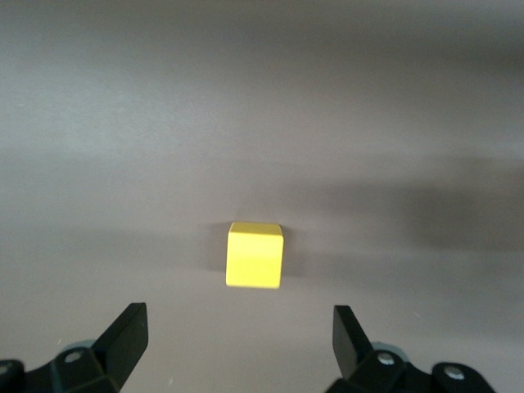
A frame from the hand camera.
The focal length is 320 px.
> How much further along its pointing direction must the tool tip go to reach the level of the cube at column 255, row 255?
Something like 11.6cm.
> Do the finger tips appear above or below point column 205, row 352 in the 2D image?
In the 2D image, the finger tips are above point column 205, row 352.
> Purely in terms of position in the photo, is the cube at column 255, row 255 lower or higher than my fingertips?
The cube at column 255, row 255 is higher in the photo.
